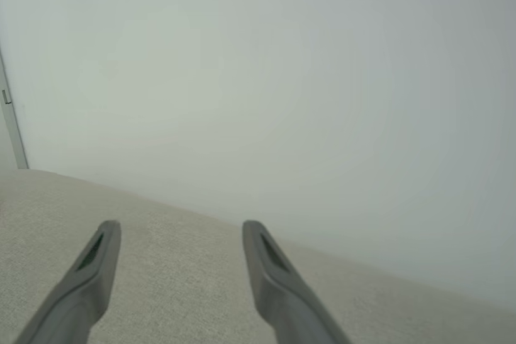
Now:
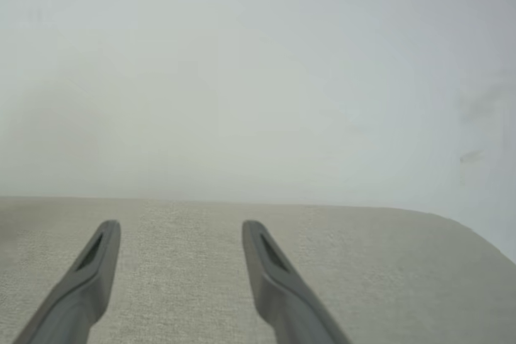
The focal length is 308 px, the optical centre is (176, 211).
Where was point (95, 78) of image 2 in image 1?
[298, 113]
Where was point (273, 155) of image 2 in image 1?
[489, 241]
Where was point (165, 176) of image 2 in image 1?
[339, 227]
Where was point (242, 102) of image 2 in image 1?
[471, 172]
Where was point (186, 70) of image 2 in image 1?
[411, 123]
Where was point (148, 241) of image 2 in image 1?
[350, 317]
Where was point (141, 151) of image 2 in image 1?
[321, 196]
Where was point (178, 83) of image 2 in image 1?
[395, 135]
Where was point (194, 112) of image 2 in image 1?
[403, 169]
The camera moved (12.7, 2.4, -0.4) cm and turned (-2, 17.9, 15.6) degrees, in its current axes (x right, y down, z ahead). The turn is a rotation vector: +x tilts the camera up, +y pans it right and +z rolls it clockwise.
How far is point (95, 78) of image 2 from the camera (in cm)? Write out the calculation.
Match in image 1: (298, 113)
Lens distortion: small
Corrected for the turn = (298, 113) rotated by (2, -17.9, -15.6) degrees = (168, 92)
Parallax in x = 168 - 95 = 73 px
Pixels from centre = 168 - 176 = -8 px
Depth = (focal length × move right - pixels from centre × move ahead) / parallax = (308 × 12.7 - (-8) × (-0.4)) / 73 = (3911.6 - 3.2) / 73 = 3908.4 / 73 = 53.5 cm
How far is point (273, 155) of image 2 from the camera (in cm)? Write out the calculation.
Match in image 1: (489, 241)
Lens distortion: too large to triangulate
Estimated depth ≈ 56.6 cm
